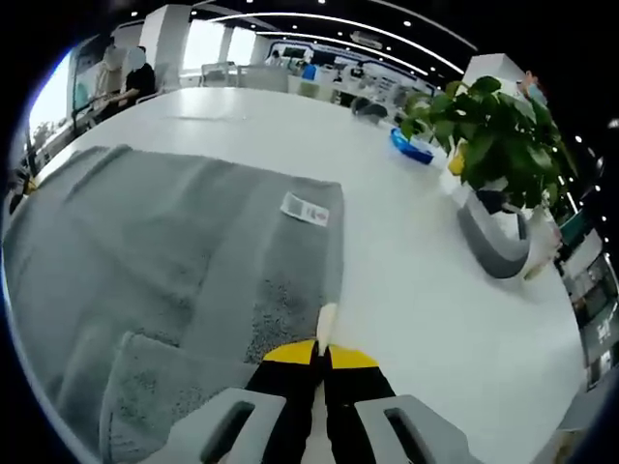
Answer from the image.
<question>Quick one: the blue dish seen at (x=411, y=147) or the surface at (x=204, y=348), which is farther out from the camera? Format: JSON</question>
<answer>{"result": "blue dish seen at (x=411, y=147)"}</answer>
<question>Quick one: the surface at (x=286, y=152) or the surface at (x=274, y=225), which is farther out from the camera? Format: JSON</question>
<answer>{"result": "surface at (x=286, y=152)"}</answer>
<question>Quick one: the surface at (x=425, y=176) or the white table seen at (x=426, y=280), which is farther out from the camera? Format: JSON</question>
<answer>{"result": "surface at (x=425, y=176)"}</answer>
